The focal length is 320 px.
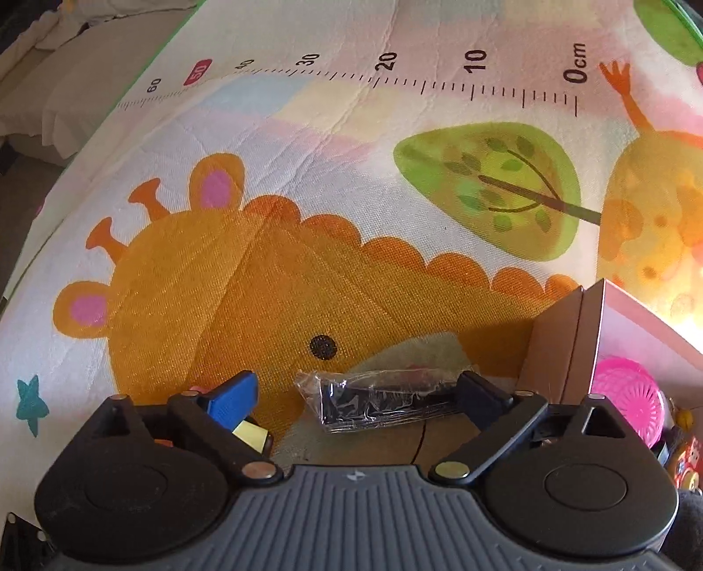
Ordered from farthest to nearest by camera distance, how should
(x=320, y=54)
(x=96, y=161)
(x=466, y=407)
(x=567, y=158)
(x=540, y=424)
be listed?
(x=96, y=161)
(x=320, y=54)
(x=567, y=158)
(x=466, y=407)
(x=540, y=424)

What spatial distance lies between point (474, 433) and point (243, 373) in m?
0.122

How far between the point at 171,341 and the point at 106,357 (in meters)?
0.050

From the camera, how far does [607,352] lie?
15.9 centimetres

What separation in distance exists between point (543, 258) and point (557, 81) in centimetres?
16.8

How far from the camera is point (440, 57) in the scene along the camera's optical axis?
26.4 cm

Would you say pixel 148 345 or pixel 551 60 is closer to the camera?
pixel 148 345

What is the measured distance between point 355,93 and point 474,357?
0.268 meters

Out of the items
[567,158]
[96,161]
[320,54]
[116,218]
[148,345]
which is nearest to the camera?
[148,345]

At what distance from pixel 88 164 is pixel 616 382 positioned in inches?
26.65

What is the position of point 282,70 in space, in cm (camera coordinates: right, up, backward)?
(-8.6, 26.6, -31.4)

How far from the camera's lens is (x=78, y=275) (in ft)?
0.577

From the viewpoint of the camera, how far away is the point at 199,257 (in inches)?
7.44

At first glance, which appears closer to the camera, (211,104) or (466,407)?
(466,407)

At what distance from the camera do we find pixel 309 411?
162mm

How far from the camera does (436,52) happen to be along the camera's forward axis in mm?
265

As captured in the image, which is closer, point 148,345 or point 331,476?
point 331,476

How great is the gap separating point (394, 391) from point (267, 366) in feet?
0.229

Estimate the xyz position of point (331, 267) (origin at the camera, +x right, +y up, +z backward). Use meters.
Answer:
(-0.014, 0.017, -0.193)

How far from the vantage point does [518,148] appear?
0.775ft

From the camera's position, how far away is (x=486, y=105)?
0.248 metres

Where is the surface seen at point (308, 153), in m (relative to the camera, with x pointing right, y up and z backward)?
(-0.036, 0.109, -0.233)

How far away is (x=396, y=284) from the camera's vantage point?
191mm
